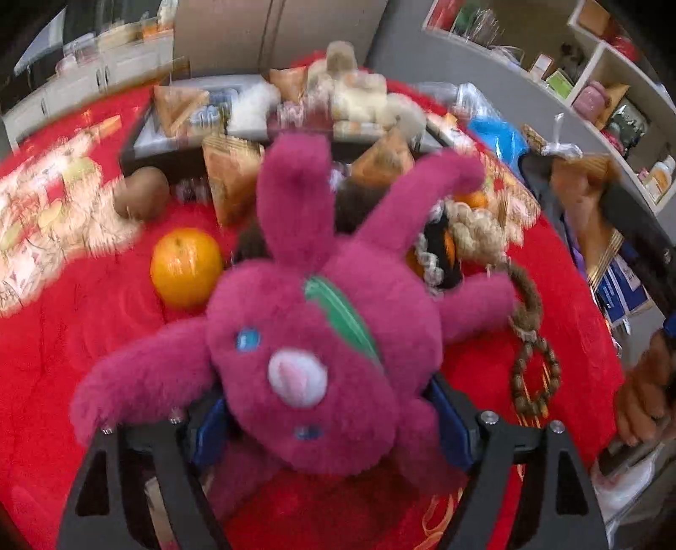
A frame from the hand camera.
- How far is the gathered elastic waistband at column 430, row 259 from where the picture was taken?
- I can't find the gathered elastic waistband in this picture.
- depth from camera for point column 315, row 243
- Roughly 8.6 centimeters.
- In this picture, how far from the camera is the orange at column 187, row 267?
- That's 10.4 centimeters.
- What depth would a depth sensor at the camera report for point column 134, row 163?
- 12.0 centimeters from the camera.
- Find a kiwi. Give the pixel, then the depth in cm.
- column 142, row 193, 11.9 centimeters
